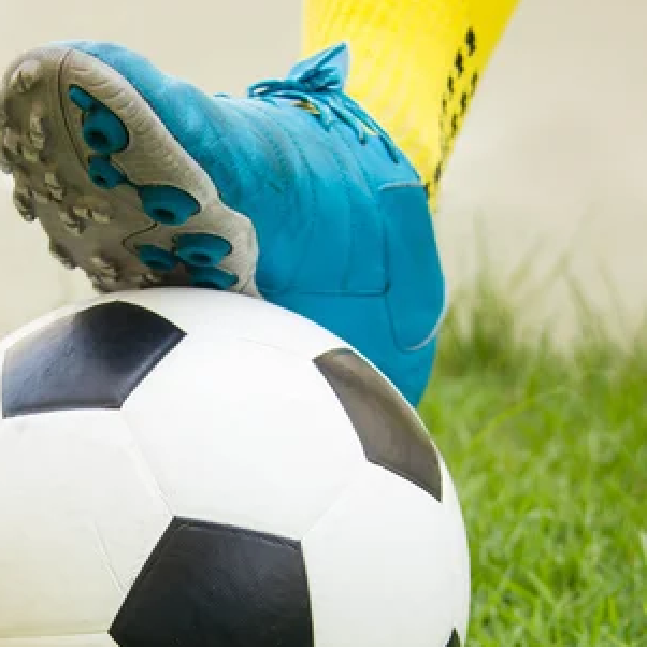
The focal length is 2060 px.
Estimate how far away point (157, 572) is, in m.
0.744
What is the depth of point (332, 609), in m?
0.758
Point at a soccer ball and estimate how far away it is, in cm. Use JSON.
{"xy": [175, 577], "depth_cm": 74.4}
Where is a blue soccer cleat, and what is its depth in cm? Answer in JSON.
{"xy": [228, 192], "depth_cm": 78.7}
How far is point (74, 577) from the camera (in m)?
0.747
